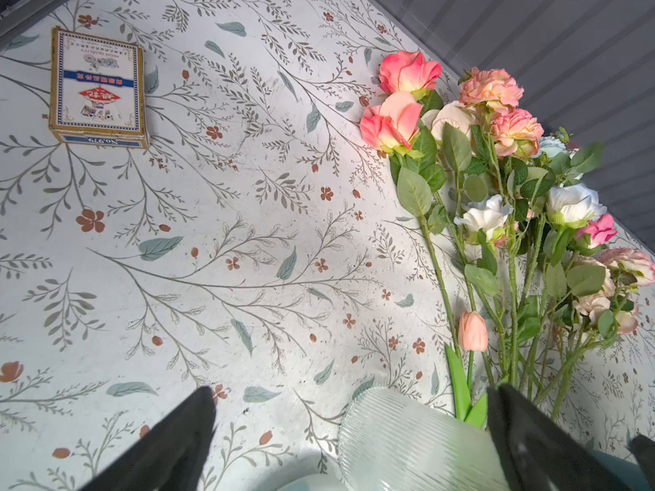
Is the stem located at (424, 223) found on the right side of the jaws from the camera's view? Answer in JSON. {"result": true}
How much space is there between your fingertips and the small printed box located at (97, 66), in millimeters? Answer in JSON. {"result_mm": 319}
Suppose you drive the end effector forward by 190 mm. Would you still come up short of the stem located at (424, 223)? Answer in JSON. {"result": true}
